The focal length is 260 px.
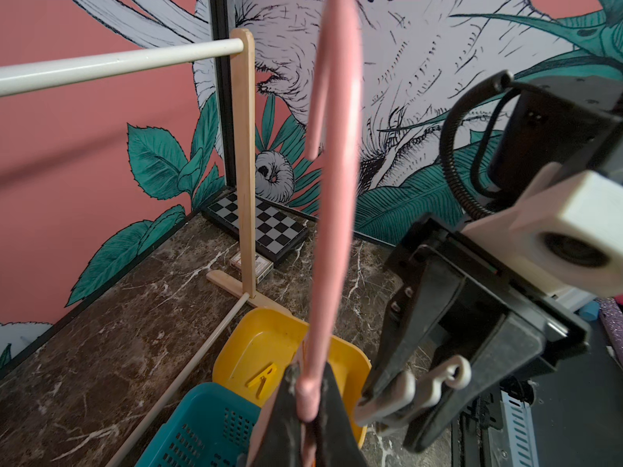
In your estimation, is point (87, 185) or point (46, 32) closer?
point (46, 32)

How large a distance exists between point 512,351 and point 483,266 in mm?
42

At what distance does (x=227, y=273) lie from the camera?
2.038 ft

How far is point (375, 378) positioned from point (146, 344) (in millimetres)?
503

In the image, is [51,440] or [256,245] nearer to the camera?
[51,440]

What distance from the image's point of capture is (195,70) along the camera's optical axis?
25.47 inches

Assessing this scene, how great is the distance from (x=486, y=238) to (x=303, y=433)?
0.136 meters

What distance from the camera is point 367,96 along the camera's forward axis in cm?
62.8

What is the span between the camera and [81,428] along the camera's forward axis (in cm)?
38.8

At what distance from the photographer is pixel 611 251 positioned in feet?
0.270

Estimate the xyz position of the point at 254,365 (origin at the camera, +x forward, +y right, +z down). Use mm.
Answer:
(479, -105, 225)

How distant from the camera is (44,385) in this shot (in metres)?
0.417

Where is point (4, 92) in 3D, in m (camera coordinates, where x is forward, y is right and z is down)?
(0.137, -0.172, -0.074)

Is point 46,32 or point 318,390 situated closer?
point 318,390

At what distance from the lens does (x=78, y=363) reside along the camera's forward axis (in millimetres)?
446

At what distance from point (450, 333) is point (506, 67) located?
0.556 meters

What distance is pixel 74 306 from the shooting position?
0.536m

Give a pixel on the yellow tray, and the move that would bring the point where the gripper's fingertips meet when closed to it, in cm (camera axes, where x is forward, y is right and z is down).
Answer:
(258, 344), offset (40.9, -10.0, 15.1)
